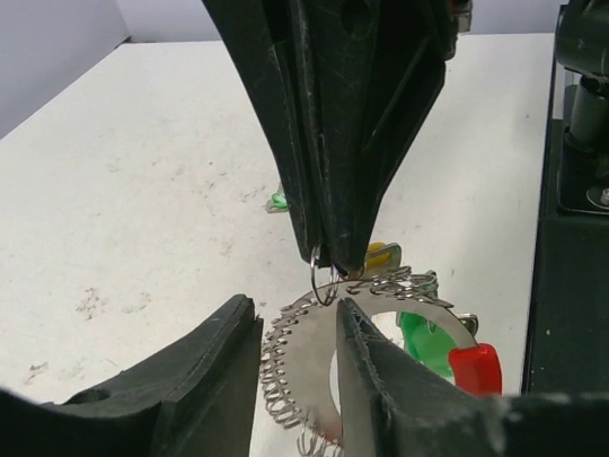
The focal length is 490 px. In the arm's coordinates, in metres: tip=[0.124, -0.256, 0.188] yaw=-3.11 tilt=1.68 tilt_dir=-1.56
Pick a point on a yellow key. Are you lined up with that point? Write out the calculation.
Yellow key: pixel (382, 253)
Spot straight below the gripper: (322, 398)
Error right in the picture ~ 0.029 m
Error up in the picture ~ 0.028 m
Picture right, in the arm's axes = (cos(yaw), sin(yaw)) = (cos(-3.11), sin(-3.11)) = (-1.000, -0.032)
Picture up, in the arm's axes = (-sin(yaw), cos(yaw)) = (0.032, -1.000)
Move = error right * picture right + error up * picture up = 0.029 * (-1.000, -0.032) + 0.028 * (0.032, -1.000) = (-0.028, -0.029) m
New position = tip + move = (0.124, -0.256) + (-0.028, -0.029) = (0.096, -0.285) m
Length of the move = sqrt((-0.028)**2 + (-0.029)**2) = 0.040 m
Lined up (within 0.02 m)? 0.040 >= 0.02, so no
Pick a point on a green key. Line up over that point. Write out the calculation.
Green key: pixel (423, 340)
Spot straight below the gripper: (322, 398)
Error right in the picture ~ 0.040 m
Error up in the picture ~ 0.009 m
Picture right, in the arm's axes = (cos(yaw), sin(yaw)) = (cos(-3.11), sin(-3.11)) = (-1.000, -0.032)
Picture up, in the arm's axes = (-sin(yaw), cos(yaw)) = (0.032, -1.000)
Move = error right * picture right + error up * picture up = 0.040 * (-1.000, -0.032) + 0.009 * (0.032, -1.000) = (-0.040, -0.010) m
New position = tip + move = (0.124, -0.256) + (-0.040, -0.010) = (0.084, -0.266) m
Length of the move = sqrt((-0.040)**2 + (-0.010)**2) = 0.041 m
Lined up to begin with (within 0.02 m)? 0.041 >= 0.02, so no
